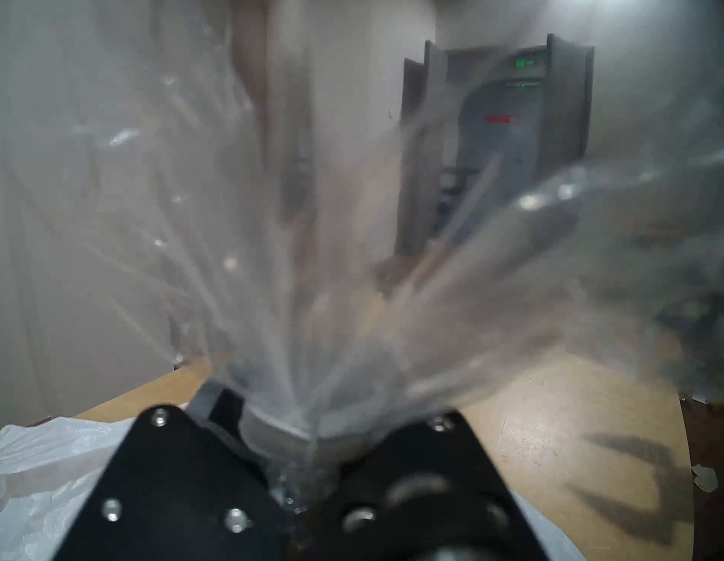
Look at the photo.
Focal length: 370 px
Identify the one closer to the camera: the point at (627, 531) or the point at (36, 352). The point at (627, 531)
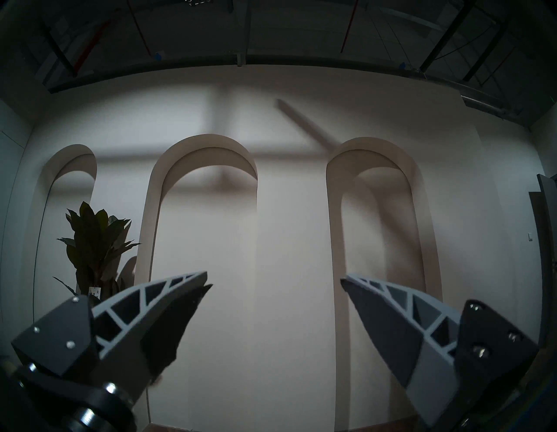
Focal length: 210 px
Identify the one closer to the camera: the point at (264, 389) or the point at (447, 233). The point at (264, 389)
